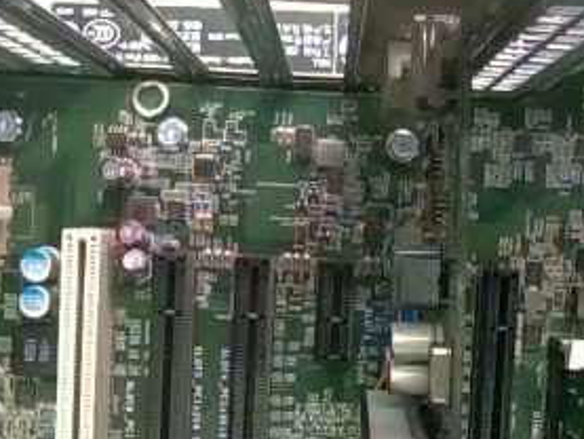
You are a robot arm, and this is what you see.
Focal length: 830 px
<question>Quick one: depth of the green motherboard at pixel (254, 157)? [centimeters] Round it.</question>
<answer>21</answer>
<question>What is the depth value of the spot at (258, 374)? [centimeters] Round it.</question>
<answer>21</answer>
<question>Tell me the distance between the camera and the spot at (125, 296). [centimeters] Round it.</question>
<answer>21</answer>
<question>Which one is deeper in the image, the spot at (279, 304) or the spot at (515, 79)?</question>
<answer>spot at (279, 304)</answer>
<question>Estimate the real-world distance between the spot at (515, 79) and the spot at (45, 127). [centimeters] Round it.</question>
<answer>12</answer>
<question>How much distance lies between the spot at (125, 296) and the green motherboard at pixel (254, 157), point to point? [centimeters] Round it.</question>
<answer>5</answer>
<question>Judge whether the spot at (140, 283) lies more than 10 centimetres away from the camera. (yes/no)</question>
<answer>yes</answer>
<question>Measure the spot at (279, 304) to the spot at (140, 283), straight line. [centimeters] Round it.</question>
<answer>4</answer>
